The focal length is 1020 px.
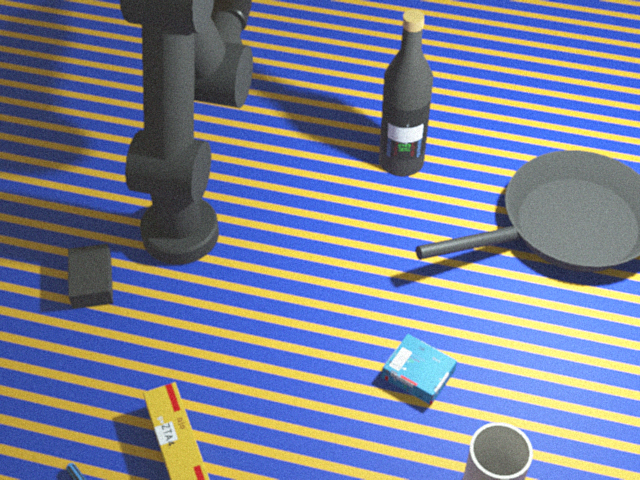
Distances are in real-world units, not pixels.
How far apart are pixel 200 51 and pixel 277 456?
0.560 metres

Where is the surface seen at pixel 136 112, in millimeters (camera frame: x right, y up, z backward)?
(-321, 223, -1788)

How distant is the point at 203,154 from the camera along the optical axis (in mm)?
1473

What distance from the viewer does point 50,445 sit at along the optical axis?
1380 mm

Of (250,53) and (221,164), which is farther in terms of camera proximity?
(221,164)

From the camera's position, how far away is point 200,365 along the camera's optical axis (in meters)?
1.459

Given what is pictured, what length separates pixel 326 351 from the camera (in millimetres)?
1473

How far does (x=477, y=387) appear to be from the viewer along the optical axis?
1.434 metres

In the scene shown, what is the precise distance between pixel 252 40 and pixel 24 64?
41.9 cm

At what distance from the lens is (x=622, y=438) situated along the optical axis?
4.537 ft

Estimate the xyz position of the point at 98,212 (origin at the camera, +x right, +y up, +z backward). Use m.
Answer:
(-0.356, 0.044, -1.642)

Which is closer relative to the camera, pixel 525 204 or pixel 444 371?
pixel 444 371

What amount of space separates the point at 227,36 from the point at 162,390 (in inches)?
20.52

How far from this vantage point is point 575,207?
1.639 m

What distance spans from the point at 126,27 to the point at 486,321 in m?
0.911

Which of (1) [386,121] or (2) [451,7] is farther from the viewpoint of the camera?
(2) [451,7]

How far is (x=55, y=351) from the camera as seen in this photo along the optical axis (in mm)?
1475
